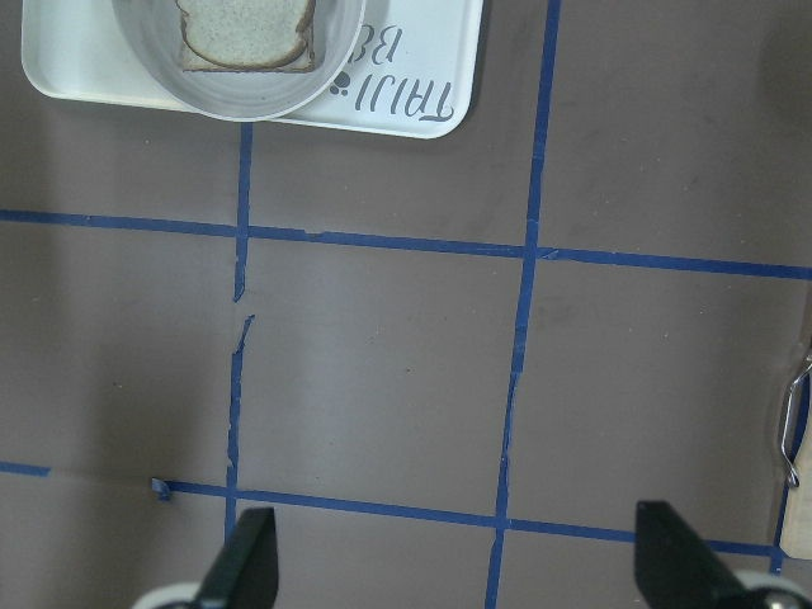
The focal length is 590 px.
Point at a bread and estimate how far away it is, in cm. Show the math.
Position in the image: (230, 34)
Edges: (183, 35), (312, 35)
Size in the image = 312 - 183 = 129 px
Physical size ≈ 10.5 cm
Depth = focal length * physical size / size in the image = 590 * 10.5 / 129 = 48.0 cm
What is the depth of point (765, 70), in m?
0.454
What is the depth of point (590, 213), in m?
0.481
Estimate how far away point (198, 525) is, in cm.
54.9
